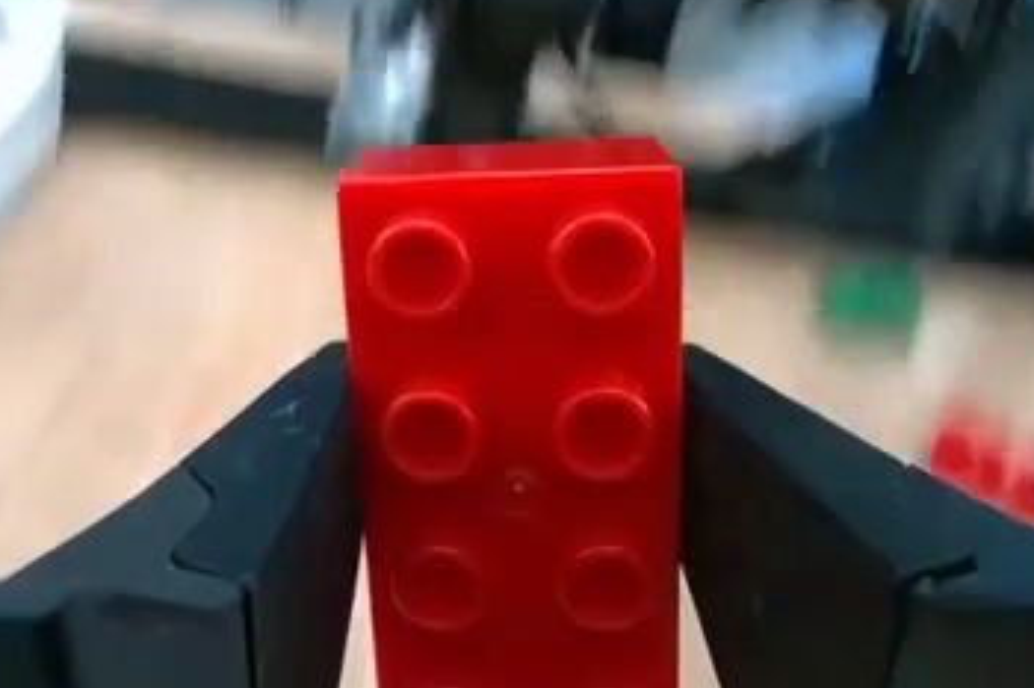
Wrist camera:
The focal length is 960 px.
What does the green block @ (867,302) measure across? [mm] about 53 millimetres
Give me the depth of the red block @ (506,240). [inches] about 3.4 inches
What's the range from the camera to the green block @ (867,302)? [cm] about 50.4 centimetres
